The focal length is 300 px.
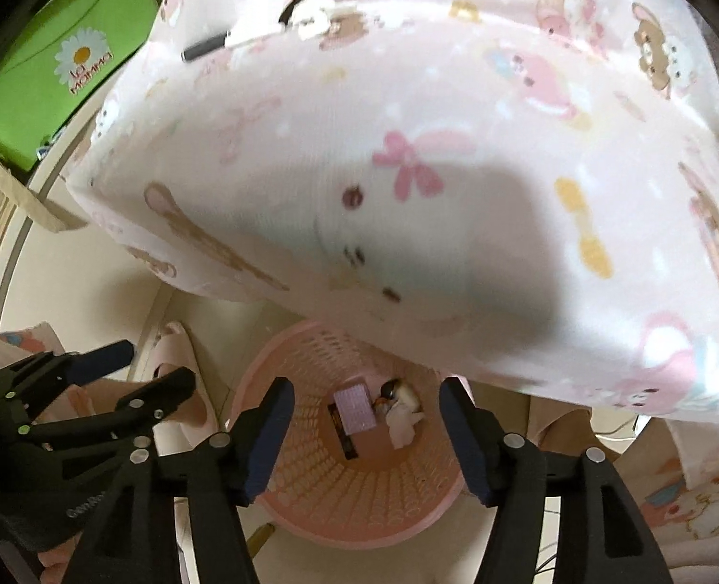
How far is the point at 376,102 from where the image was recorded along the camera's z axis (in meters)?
0.095

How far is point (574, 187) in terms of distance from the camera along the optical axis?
0.071 metres

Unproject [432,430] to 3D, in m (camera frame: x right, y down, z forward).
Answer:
(0.106, 0.202, 0.389)

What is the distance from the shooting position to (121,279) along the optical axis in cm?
43.2

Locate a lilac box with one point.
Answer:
(355, 406)

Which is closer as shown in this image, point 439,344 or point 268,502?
point 439,344

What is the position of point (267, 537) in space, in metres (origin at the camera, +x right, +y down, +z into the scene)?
(-0.163, 0.419, 0.357)

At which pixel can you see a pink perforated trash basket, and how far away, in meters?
[367, 510], 0.269 meters

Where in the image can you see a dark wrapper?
[344,438]

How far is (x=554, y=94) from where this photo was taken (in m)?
0.090

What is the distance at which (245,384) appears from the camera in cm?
27.4

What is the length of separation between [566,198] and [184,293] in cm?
68.4

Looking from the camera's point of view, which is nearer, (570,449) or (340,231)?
(340,231)

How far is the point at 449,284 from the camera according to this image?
0.071m

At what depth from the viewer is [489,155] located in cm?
7.9

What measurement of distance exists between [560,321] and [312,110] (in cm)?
11.1

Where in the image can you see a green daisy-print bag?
[56, 79]

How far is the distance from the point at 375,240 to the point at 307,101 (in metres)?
0.077

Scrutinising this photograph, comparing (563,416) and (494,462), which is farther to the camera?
(563,416)

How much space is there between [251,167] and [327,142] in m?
0.028

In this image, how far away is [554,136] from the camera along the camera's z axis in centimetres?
8.0

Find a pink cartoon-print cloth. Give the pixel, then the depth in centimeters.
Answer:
(415,174), 7.9 centimeters
